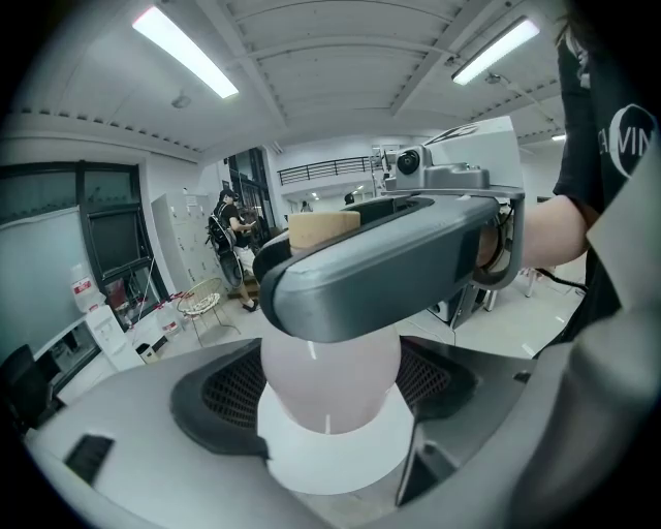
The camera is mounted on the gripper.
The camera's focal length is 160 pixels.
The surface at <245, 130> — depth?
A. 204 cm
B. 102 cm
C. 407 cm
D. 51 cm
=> A
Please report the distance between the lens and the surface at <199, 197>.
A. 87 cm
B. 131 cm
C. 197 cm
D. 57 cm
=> C
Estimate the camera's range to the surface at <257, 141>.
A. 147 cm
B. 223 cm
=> B
